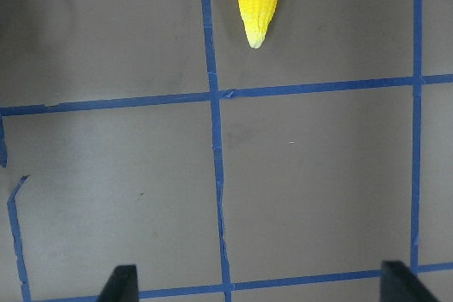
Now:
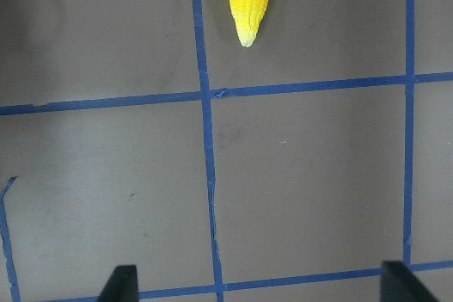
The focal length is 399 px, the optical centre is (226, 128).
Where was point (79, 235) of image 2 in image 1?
[89, 234]
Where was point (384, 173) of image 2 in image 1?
[392, 174]
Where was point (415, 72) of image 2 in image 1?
[422, 73]
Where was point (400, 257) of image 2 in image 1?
[406, 258]
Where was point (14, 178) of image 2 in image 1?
[25, 177]
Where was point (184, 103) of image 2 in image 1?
[193, 104]
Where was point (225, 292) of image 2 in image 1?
[233, 292]
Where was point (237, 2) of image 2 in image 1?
[246, 4]
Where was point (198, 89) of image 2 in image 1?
[207, 89]
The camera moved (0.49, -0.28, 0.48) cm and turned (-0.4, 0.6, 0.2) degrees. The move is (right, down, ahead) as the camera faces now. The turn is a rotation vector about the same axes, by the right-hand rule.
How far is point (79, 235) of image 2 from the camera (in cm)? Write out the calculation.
Same point in image 1: (89, 234)
Lens distortion: small
Without the rotation = (89, 234) rotated by (0.4, -0.6, -0.2) degrees = (85, 232)
Disparity in x = 85 - 79 = 6 px, too small to triangulate
Estimated depth: about 46.9 cm
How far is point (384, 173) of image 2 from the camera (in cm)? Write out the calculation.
Same point in image 1: (392, 174)
Lens distortion: small
Without the rotation = (392, 174) rotated by (0.4, -0.6, -0.2) degrees = (387, 170)
Disparity in x = 387 - 384 = 3 px, too small to triangulate
Estimated depth: about 48.0 cm
